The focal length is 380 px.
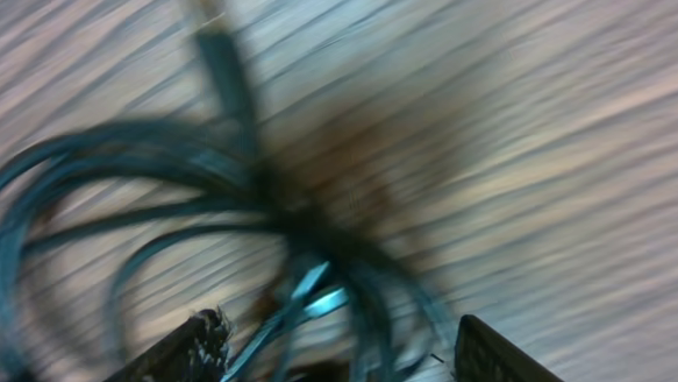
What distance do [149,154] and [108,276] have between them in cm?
5.1

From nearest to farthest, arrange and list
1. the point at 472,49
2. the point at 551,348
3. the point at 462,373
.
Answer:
the point at 462,373, the point at 472,49, the point at 551,348

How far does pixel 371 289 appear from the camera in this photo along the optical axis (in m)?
0.139

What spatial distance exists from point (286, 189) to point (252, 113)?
28mm

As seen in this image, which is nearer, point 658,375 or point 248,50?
point 248,50

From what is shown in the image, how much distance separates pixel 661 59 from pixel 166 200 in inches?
6.71

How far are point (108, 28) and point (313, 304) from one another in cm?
11.5

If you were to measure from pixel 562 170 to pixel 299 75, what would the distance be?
0.310 feet

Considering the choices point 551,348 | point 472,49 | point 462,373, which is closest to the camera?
point 462,373

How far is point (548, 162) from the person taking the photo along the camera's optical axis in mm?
127

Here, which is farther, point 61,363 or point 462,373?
point 61,363

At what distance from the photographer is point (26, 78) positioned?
12.6 centimetres

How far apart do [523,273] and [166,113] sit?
13.8 centimetres

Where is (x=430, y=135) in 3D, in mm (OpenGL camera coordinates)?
(31, 18, -126)

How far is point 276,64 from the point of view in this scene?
12.2 cm

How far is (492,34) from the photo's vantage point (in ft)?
0.387

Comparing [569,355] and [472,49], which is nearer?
[472,49]

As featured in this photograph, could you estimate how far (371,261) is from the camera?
0.137 meters

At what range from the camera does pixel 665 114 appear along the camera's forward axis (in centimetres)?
12.1

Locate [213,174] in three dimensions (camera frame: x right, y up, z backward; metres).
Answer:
(-0.043, 0.006, -0.131)

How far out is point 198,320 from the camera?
83 millimetres

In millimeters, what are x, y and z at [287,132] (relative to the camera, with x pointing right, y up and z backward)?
(-17, 20, -127)

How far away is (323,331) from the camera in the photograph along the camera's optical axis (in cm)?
14.4
